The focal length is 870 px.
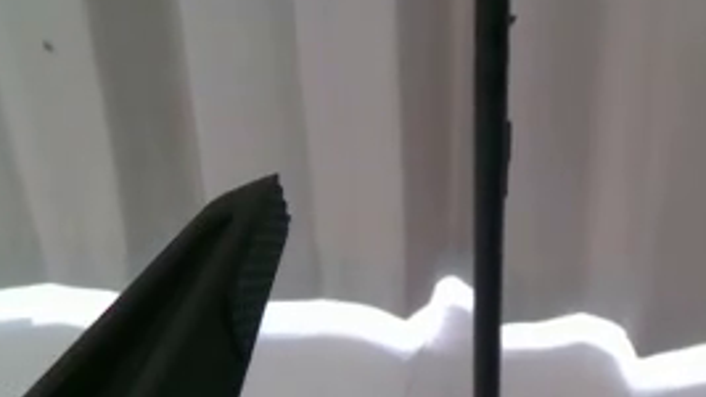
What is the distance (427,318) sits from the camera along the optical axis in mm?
1234

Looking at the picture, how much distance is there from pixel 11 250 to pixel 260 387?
0.51 meters

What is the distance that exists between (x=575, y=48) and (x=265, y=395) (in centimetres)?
58.9

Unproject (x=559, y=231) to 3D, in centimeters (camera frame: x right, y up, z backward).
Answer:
(28.9, -4.7, -118.4)

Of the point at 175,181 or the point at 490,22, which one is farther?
the point at 175,181

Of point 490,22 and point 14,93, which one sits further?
point 14,93

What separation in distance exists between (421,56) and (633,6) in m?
0.27

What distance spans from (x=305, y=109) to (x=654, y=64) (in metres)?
0.46

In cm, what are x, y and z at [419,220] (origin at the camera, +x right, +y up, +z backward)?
(9.5, -3.3, -122.2)

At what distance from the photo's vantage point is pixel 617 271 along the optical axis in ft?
3.85

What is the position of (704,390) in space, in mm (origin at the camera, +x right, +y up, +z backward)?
(461, -255, -1065)

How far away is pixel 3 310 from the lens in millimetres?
1342

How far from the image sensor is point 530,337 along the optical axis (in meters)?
1.19

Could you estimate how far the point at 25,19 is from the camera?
4.089 feet

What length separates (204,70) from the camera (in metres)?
1.21

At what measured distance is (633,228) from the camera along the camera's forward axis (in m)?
1.13

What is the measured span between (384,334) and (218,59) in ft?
1.41

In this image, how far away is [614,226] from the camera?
1.15 m

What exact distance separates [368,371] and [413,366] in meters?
0.06

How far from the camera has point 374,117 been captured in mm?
1152
